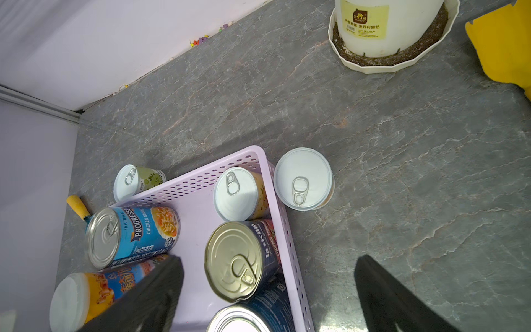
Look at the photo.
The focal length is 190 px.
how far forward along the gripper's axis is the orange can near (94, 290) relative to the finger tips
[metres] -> Estimated 0.08 metres.
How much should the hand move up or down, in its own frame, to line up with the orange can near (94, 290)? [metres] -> You'd move 0.16 metres down.
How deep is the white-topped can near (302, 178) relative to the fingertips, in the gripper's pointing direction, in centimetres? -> 14 centimetres more.
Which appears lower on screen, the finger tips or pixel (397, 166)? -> The finger tips are lower in the image.
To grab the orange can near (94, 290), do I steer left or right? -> left
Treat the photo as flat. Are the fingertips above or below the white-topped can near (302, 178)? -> The fingertips appear below the white-topped can near (302, 178) in the photo.
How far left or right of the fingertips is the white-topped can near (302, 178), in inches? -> That's 2 inches to the right.
